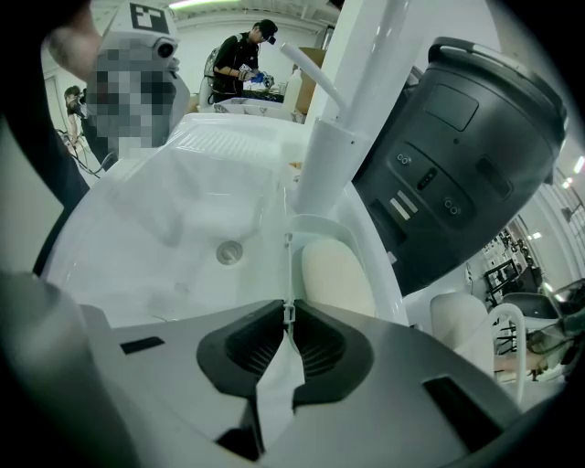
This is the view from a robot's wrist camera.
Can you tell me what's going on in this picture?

A gripper is held over a white sink with a pale rounded object beside the basin, a large dark container stands to the right, and a person in a dark cap is busy in the background.

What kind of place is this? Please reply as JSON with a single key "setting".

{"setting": "a bright indoor room with white walls"}

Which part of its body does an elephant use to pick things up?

An elephant uses its trunk to pick things up.

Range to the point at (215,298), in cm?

22.7 cm

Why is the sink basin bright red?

The sink basin isn't red; it's white.

